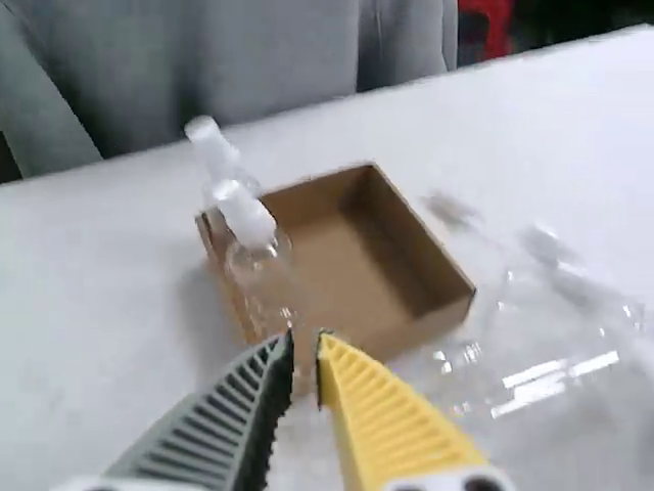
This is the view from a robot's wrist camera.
**How far into the scene is the point at (96, 83), counting from the camera (inches)?**
18.4 inches.

**What's the range from the camera to the point at (92, 327) (inches)?**
13.7 inches.

**How far back from the lens is the point at (525, 327) (inches)?**
13.3 inches.

**How far is the point at (539, 174) located from the point at (525, 327) (inches)?**
6.9 inches.

**Which of the point at (392, 67) and the point at (54, 356) is the camera farther from?**
The point at (392, 67).

